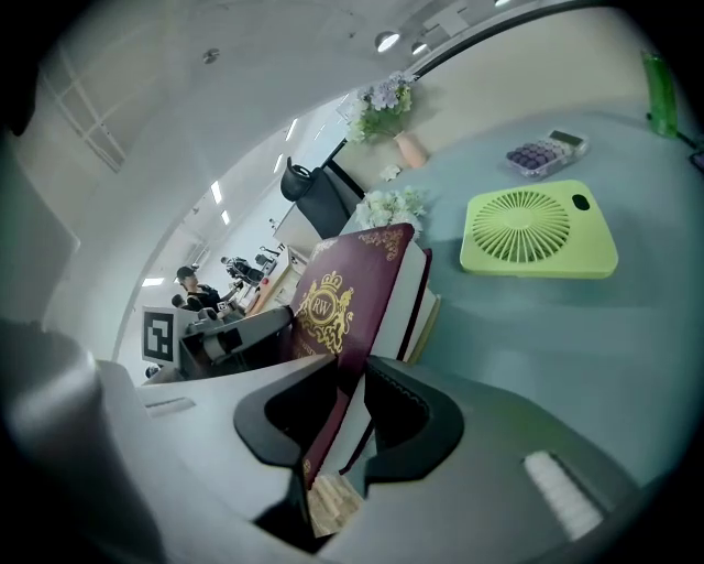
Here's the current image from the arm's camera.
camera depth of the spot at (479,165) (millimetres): 277
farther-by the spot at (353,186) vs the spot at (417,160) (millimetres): 326
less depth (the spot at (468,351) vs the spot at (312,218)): spot at (468,351)
